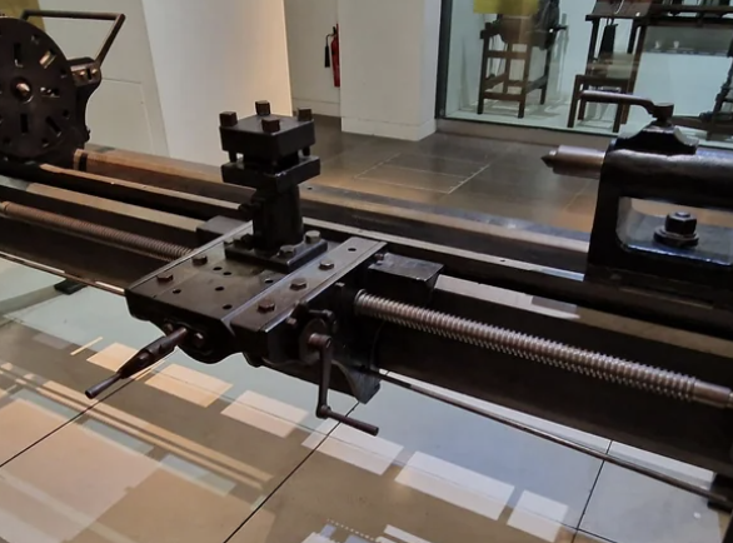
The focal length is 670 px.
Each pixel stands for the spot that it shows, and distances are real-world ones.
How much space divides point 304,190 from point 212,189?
24cm

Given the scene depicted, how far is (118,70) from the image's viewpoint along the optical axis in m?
2.96

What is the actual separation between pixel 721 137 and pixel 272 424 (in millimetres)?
3646

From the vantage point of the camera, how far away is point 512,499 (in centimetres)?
160

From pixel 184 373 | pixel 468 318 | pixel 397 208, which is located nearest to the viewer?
pixel 468 318

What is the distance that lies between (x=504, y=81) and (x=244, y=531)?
4.08 metres

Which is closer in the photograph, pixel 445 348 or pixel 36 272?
pixel 445 348

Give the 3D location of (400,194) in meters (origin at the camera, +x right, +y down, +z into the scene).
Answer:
(0.18, -0.42, 3.81)

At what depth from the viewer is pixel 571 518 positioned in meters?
1.55

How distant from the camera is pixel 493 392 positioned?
3.72ft

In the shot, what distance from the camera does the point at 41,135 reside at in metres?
1.55

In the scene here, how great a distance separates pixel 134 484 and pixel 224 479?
0.23m

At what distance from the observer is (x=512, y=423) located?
110cm

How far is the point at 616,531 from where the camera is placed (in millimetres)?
1524

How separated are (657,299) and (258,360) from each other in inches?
23.4

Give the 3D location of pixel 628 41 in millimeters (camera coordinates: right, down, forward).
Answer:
(1642, -1441, 4490)

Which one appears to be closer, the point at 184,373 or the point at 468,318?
the point at 468,318

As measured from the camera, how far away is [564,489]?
1.63 meters

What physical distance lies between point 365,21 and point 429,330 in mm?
3937

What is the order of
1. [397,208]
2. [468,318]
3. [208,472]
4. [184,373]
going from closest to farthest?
[468,318] → [397,208] → [208,472] → [184,373]

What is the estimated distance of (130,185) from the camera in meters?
1.48

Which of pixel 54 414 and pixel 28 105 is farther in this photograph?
pixel 54 414

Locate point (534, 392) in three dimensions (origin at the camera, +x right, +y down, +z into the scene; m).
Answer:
(0.27, 0.20, 1.10)
